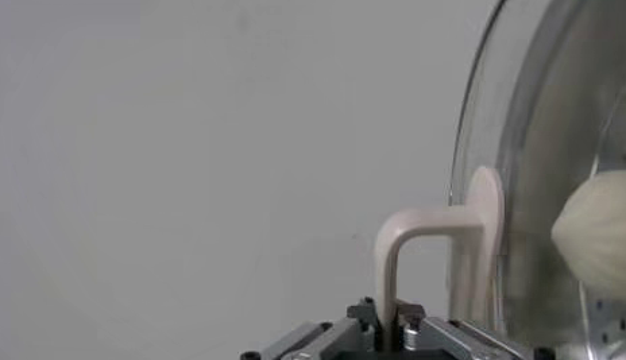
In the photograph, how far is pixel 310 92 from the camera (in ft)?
1.610

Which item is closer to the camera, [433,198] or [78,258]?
[433,198]

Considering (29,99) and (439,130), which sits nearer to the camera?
(439,130)

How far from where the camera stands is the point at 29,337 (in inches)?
21.59

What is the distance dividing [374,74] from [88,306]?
424 millimetres

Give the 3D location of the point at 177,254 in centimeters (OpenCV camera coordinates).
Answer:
(-15.3, 8.6, 52.2)

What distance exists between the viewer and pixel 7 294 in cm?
54.6

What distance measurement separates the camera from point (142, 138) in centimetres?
51.4

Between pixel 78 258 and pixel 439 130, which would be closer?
pixel 439 130

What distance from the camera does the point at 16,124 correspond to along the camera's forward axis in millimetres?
526

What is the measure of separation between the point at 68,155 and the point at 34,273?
0.473 feet

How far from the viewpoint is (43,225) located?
0.534m

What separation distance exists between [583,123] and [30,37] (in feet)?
1.796

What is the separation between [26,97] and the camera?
52.2 centimetres

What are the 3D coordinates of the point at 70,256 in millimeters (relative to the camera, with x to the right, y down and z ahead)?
(-276, 89, 534)

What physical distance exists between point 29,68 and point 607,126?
0.561 meters

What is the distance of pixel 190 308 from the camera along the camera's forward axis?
20.72 inches
